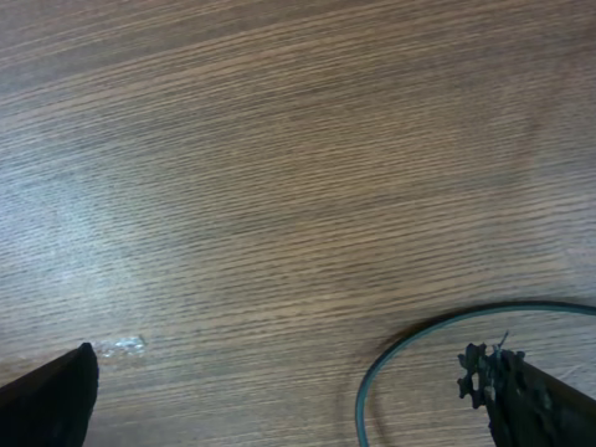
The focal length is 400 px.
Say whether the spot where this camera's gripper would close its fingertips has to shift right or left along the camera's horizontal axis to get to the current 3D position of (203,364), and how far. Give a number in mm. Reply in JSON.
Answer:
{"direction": "left", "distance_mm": 46}

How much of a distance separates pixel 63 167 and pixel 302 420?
0.592 feet

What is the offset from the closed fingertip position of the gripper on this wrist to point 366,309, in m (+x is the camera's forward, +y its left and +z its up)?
(0.104, -0.035, -0.008)

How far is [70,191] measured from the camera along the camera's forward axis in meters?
0.211

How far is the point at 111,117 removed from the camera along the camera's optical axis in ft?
0.690

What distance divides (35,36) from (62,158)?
2.73 inches

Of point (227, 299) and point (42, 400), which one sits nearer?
point (42, 400)

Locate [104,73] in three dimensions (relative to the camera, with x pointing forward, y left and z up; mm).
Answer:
(211, 103, 80)

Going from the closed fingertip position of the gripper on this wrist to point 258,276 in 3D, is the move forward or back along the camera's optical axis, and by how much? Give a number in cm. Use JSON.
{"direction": "forward", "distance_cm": 10.8}

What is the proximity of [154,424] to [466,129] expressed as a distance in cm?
21.5

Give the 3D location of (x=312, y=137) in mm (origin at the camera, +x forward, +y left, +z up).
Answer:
(202, -7, 43)

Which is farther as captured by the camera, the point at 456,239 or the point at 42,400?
the point at 456,239

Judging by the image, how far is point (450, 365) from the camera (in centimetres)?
19.5

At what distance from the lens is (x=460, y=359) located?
0.633 ft

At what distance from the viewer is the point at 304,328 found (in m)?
0.200

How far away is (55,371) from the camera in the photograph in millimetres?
78

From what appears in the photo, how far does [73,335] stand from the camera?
0.684ft

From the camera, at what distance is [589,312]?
0.609 ft

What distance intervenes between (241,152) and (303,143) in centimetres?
3.2

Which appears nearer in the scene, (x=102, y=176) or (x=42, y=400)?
(x=42, y=400)

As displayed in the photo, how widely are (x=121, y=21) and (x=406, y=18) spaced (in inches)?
5.87

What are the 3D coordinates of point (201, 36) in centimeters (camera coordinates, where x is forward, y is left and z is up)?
(20.8, 5.0, 9.7)

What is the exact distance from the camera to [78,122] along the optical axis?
0.212 metres

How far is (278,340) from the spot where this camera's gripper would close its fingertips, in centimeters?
10.9

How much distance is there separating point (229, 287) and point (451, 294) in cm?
10.9
